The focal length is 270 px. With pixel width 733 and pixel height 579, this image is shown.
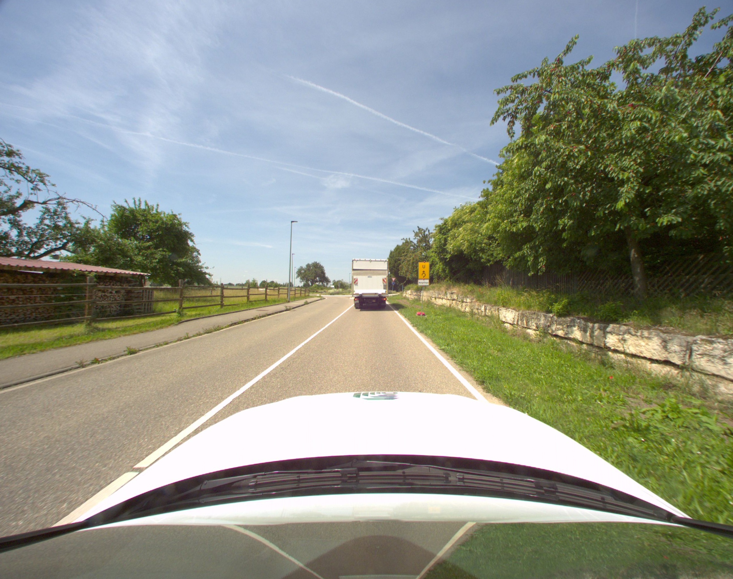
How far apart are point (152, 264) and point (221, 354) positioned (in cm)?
1954

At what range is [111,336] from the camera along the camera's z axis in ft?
26.5

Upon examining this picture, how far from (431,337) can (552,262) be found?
17.4ft

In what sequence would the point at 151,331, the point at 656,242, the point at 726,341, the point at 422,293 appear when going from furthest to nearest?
the point at 422,293
the point at 151,331
the point at 656,242
the point at 726,341

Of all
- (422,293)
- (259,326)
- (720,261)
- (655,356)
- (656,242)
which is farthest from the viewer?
(422,293)

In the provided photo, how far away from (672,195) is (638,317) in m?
2.31

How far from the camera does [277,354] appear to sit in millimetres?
6608

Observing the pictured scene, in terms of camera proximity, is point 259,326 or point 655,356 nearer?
point 655,356

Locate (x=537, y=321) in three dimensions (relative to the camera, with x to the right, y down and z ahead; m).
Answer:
(4.94, 0.98, 8.15)

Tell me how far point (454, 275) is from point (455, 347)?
18.2 meters

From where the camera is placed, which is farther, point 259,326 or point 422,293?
point 422,293

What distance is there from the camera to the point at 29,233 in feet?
48.5

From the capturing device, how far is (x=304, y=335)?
370 inches

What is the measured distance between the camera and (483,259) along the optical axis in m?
16.6

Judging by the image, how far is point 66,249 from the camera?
15.8 m

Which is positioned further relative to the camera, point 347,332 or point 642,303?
point 347,332

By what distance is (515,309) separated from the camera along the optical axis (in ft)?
31.8

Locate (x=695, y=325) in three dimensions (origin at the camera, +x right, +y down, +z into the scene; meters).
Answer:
(5.19, 0.59, 4.39)

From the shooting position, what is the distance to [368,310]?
2035 cm

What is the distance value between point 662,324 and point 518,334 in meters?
4.05

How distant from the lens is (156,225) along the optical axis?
70.8 ft

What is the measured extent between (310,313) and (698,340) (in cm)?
1587

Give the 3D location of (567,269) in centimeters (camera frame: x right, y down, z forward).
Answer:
(647, -61, 907)
